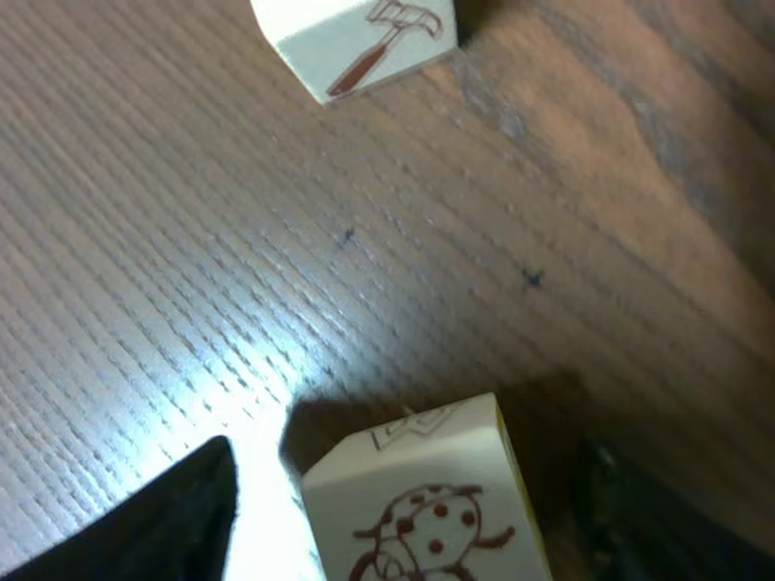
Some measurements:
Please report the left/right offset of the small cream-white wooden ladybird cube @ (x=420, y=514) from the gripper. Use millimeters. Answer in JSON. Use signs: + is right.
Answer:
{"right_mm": 4}
